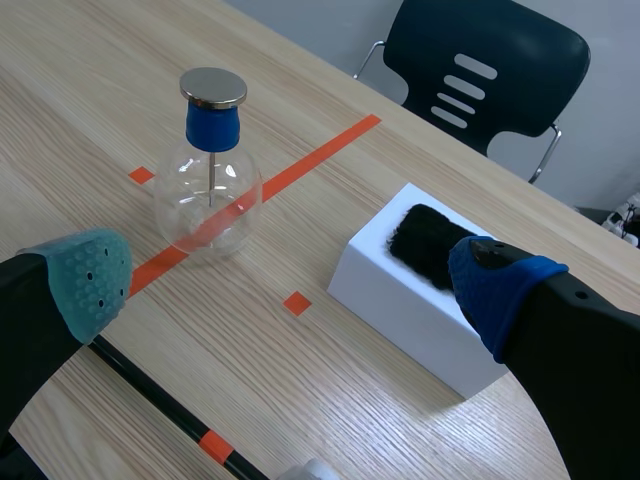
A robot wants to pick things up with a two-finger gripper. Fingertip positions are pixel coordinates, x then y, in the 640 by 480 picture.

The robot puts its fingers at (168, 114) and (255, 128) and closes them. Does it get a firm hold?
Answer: Yes

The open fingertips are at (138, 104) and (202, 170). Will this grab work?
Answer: No

